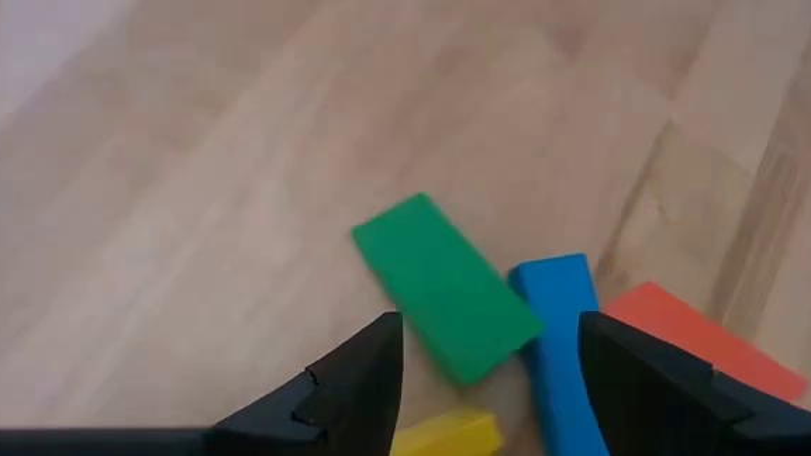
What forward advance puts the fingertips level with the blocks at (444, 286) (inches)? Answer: 1.3 in forward.
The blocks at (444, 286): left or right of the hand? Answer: That's left.
